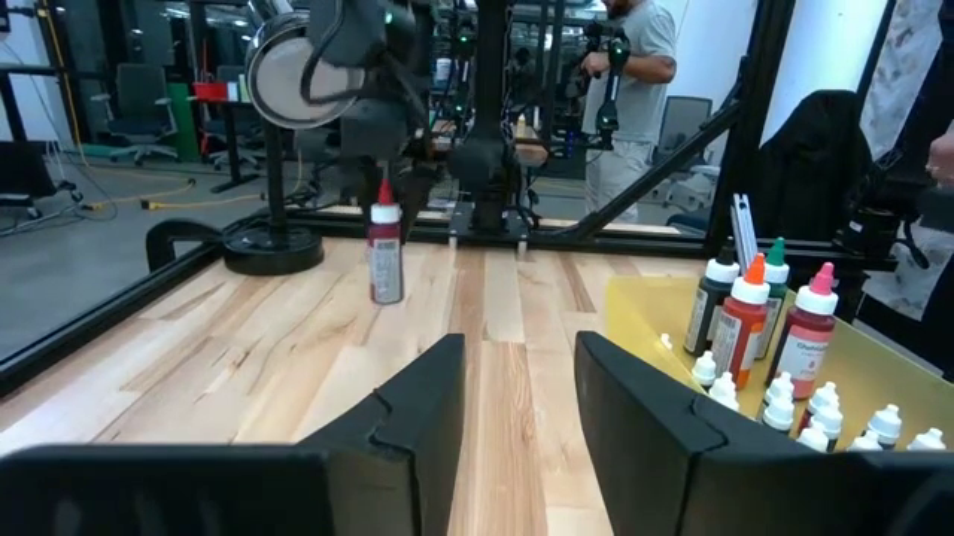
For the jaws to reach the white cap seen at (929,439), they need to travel 282 mm right, 154 mm down and 161 mm forward.
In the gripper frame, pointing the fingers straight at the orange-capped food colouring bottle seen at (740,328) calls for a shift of 210 mm right and 129 mm down.
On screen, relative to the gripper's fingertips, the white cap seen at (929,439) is lower.
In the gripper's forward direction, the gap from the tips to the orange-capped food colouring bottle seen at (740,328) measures 273 mm.
